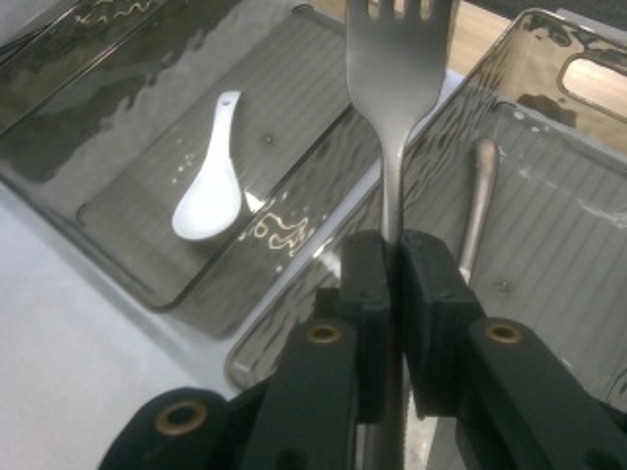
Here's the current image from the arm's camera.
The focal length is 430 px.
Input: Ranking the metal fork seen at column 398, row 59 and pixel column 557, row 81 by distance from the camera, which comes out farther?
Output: pixel column 557, row 81
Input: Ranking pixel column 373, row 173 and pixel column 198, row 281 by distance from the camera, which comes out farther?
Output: pixel column 373, row 173
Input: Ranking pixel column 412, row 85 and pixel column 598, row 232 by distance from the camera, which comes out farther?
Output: pixel column 598, row 232
